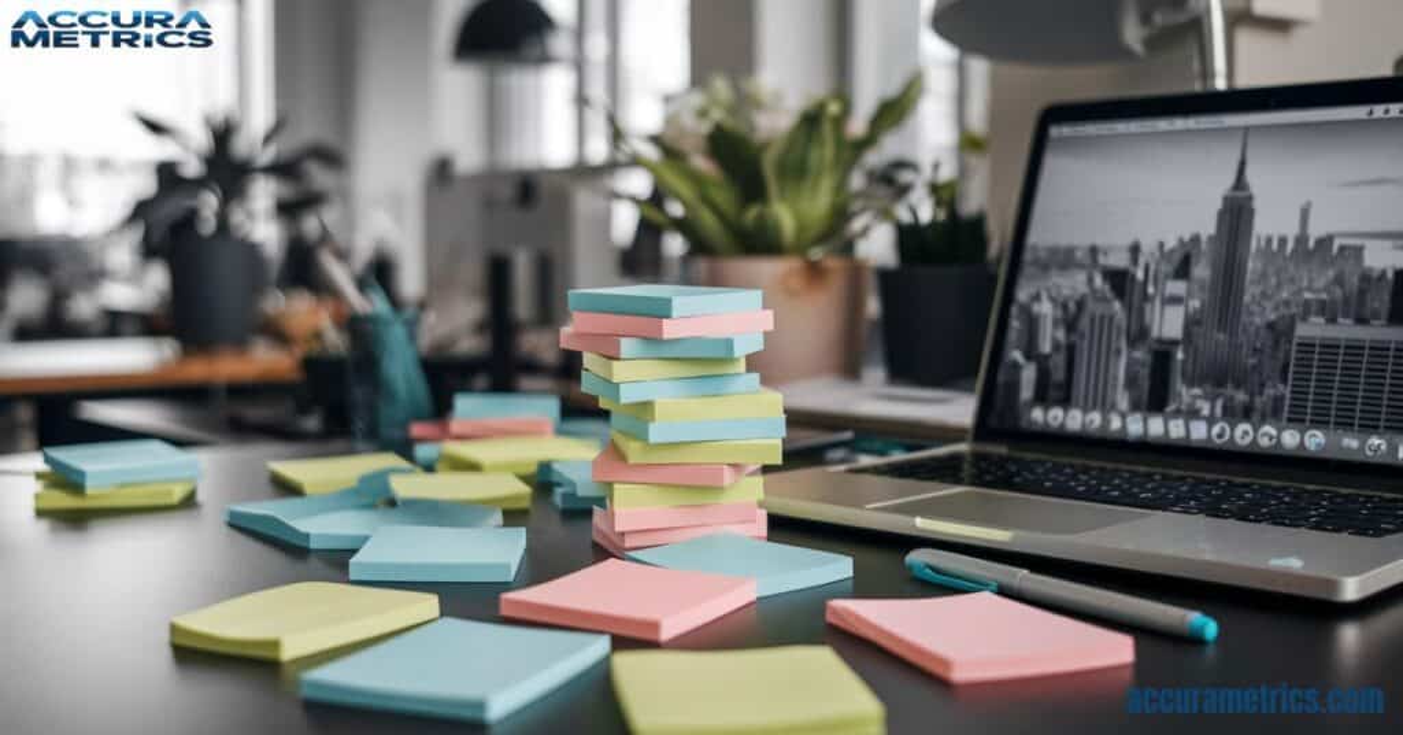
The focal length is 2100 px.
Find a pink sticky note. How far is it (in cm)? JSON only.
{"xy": [983, 636], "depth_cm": 72.3}
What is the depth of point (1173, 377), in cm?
106.5
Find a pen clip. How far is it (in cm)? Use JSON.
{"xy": [948, 577], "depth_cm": 82.4}
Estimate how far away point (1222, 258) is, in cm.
106.0
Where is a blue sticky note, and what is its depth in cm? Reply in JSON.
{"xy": [458, 671], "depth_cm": 68.0}
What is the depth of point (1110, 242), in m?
1.122
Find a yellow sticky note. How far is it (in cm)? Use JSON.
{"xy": [299, 619], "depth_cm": 74.5}
